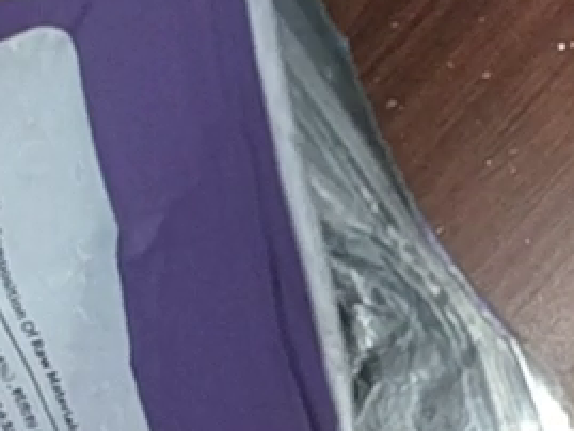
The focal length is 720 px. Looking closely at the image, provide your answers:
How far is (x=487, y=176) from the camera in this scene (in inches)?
11.76

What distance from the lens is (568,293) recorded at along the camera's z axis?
0.295m

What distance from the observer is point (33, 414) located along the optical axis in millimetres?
136

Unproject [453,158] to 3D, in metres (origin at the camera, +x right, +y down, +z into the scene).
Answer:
(0.071, -0.024, 0.299)

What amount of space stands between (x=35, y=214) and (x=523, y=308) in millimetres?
222

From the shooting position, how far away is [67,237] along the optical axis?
0.136 m

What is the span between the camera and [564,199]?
29.9 cm

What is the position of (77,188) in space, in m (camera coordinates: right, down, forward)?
(-0.040, -0.005, 0.134)

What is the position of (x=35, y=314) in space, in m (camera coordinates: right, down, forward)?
(-0.050, 0.019, 0.136)

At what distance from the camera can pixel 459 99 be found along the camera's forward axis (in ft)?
0.989

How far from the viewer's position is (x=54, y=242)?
0.136 m

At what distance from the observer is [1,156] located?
0.437 feet

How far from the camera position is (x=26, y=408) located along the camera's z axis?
0.447ft
